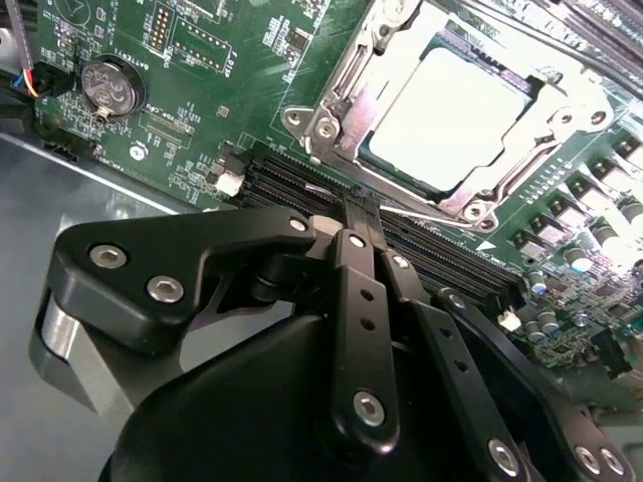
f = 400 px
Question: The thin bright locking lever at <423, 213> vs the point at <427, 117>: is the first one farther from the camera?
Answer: Yep.

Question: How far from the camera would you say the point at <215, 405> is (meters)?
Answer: 0.061 metres.

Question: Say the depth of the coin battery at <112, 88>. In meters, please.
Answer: 0.147 metres.

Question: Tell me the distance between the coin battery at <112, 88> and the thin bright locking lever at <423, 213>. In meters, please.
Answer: 0.133 metres.

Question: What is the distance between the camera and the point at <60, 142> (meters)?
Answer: 0.167 metres.

